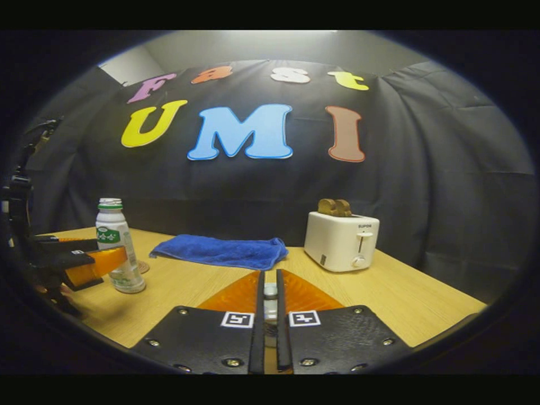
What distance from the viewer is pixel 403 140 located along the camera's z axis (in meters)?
0.505

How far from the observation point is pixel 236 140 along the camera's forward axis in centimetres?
59.4

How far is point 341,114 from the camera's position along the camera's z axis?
0.582 meters

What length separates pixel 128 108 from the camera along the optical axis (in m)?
0.597

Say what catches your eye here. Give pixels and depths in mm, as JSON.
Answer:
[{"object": "teapot lid", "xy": [269, 291], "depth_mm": 106}]

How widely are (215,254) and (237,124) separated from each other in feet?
1.694

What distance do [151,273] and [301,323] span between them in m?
0.359

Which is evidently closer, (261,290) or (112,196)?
(261,290)

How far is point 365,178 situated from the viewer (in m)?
0.580

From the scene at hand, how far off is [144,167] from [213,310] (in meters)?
0.746

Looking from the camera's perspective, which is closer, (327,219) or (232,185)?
(327,219)

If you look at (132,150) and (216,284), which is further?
(132,150)

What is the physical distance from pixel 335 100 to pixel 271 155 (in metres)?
0.399

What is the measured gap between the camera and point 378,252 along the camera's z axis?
51.4cm

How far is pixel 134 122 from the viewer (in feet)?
1.941

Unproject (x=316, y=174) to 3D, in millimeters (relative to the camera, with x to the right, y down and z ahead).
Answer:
(160, -110, 583)

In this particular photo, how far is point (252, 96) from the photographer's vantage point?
1.999 feet

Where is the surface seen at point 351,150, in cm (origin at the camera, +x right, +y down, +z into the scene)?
(30.2, -21.7, 57.9)
